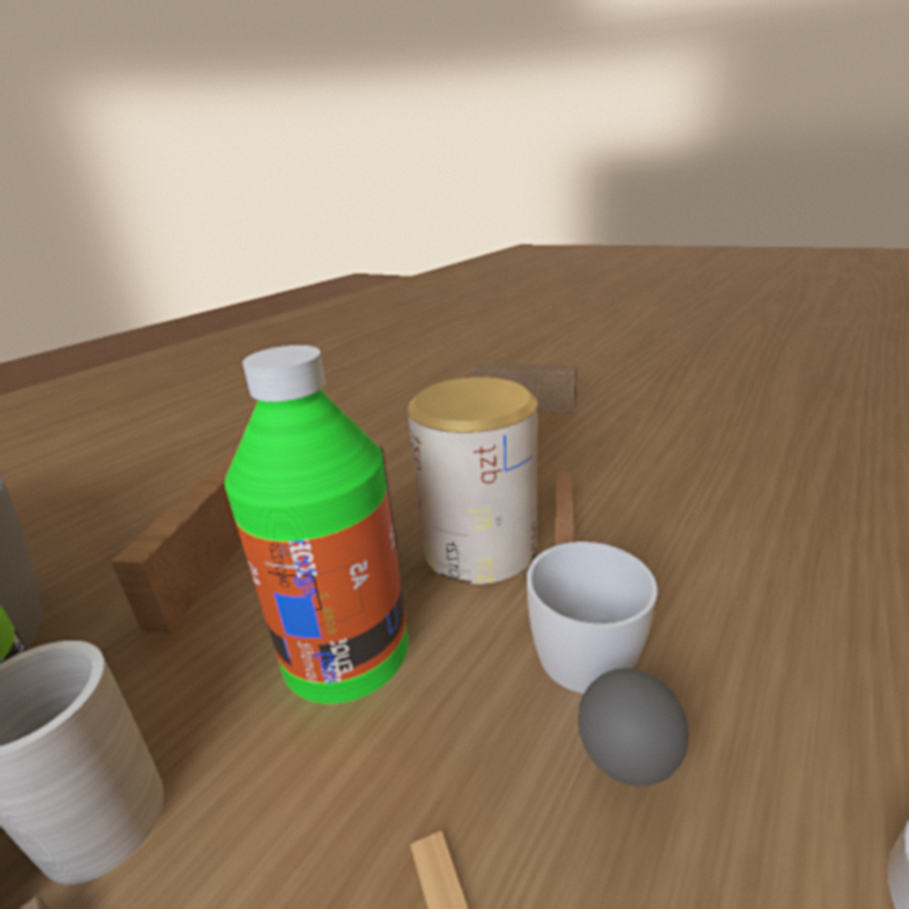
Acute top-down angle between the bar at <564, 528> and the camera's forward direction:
12 degrees
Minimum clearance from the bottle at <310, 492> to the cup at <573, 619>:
6.3 cm
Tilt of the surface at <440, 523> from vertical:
0 degrees
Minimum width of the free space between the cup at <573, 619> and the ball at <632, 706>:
0.6 cm
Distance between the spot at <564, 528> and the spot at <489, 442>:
10.6 cm
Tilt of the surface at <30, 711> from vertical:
1 degree
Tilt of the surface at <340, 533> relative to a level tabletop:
89 degrees
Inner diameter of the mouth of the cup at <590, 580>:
5.6 cm
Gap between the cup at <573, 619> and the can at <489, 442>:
3.6 cm
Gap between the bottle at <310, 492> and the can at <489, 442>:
3.8 cm
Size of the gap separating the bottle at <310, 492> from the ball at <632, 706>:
9.3 cm
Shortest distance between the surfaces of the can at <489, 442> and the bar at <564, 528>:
1.2 cm
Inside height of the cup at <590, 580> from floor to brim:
4.4 cm
